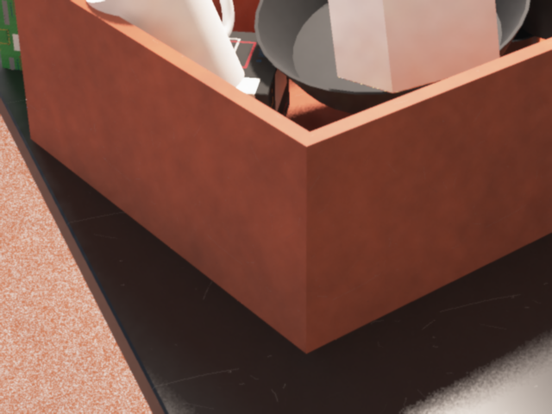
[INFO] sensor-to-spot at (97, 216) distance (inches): 45.2
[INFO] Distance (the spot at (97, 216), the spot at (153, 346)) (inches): 7.3
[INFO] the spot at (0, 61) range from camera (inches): 54.9
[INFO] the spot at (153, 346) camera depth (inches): 39.4
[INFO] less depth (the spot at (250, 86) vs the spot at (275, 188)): spot at (275, 188)
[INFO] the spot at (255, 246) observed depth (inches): 39.3
